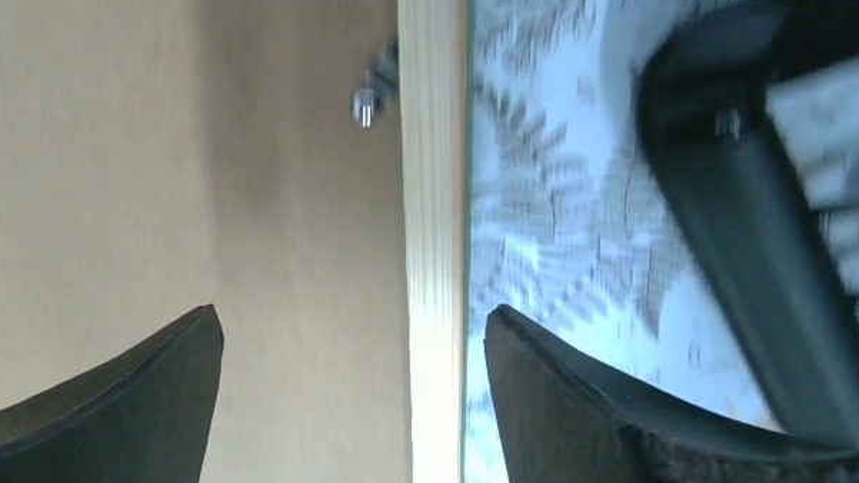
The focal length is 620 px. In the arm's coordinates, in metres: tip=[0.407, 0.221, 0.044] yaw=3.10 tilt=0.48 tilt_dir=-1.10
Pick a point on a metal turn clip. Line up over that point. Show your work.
Metal turn clip: pixel (366, 107)
Going straight down, the gripper lands at: (380, 256)
Offset right in the picture: about -0.004 m
Offset up in the picture: about 0.043 m
Picture right, in the arm's axes = (cos(yaw), sin(yaw)) = (cos(3.10), sin(3.10)) = (-0.999, 0.042)
Picture up, in the arm's axes = (-sin(yaw), cos(yaw)) = (-0.042, -0.999)
Move = offset right * picture right + offset up * picture up = -0.004 * (-0.999, 0.042) + 0.043 * (-0.042, -0.999) = (0.002, -0.043) m
Target = tip + move = (0.407, 0.221) + (0.002, -0.043) = (0.409, 0.178) m
Distance to move = sqrt(0.002^2 + (-0.043)^2) = 0.043 m
Already lined up (within 0.02 m)? 0.043 >= 0.02, so no
